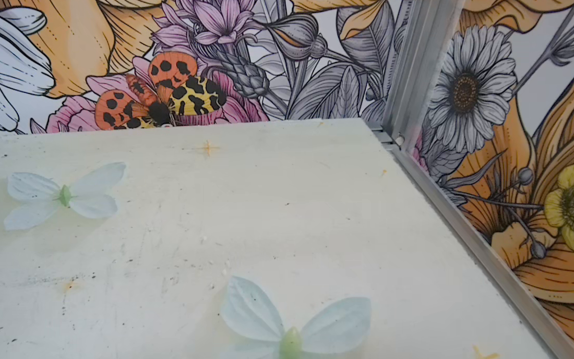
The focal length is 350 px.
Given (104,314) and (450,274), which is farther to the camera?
(450,274)

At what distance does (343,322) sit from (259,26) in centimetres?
31.2

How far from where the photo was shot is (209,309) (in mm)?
228

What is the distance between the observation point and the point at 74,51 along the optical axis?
0.37m

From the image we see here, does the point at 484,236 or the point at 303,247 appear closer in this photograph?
the point at 303,247

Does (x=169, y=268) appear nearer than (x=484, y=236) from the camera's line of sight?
Yes

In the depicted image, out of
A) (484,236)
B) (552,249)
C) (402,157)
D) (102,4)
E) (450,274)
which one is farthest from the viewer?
(402,157)

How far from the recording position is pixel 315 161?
0.38m

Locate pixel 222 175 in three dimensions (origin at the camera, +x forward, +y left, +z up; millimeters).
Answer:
(348, 65, 1)

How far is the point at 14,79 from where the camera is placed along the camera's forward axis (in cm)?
37.3

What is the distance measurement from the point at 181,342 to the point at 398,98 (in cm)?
39.4

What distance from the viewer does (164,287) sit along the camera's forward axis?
238mm

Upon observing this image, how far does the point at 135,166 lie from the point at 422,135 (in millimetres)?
355

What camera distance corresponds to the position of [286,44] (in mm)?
426

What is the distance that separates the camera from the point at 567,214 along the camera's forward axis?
29.9 cm

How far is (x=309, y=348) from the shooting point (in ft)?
0.70

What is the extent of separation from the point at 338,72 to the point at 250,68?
11.2 centimetres

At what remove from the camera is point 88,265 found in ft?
0.81

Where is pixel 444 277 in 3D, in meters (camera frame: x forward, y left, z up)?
(0.268, -0.120, -0.072)

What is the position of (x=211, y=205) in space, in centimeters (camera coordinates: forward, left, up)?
(31.1, 6.9, -2.4)

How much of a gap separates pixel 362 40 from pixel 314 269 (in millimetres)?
291

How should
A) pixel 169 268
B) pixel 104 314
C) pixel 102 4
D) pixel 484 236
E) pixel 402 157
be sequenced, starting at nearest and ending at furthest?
pixel 104 314 → pixel 169 268 → pixel 102 4 → pixel 484 236 → pixel 402 157

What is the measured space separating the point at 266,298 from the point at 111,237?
13.5 centimetres
